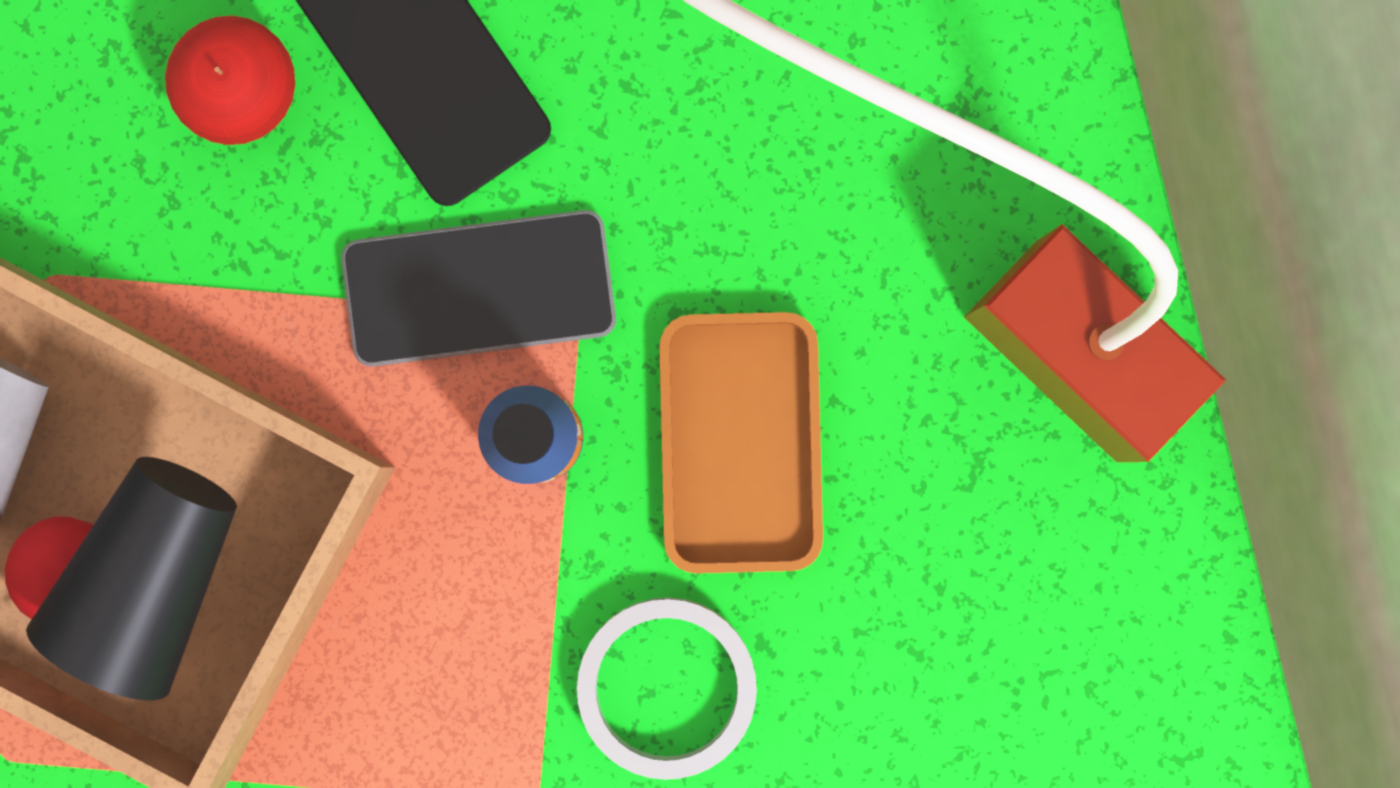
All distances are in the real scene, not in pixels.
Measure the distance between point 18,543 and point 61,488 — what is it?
0.186 ft

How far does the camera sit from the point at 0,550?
4.980 feet

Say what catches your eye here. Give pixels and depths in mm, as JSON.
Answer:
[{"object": "tray", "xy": [741, 442], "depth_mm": 1522}, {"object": "phone", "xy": [478, 288], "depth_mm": 1517}]

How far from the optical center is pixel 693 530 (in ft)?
4.989

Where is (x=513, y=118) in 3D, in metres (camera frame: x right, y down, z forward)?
(-0.101, -0.149, 1.521)

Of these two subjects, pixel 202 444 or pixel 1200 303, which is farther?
pixel 1200 303

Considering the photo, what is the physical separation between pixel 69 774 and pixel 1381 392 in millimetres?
721

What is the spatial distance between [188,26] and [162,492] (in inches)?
11.23

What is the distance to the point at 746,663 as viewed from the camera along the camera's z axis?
1.498 m

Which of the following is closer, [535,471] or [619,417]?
[535,471]

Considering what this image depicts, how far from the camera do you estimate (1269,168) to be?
60.46 inches

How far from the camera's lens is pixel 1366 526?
1509mm

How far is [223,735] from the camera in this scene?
144.4cm

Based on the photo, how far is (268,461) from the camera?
4.985 feet

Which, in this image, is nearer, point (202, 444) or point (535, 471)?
point (535, 471)

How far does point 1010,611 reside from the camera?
59.95 inches

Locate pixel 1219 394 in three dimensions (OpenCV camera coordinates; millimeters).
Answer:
(338, 0, 1832)

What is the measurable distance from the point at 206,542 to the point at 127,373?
15.7 cm
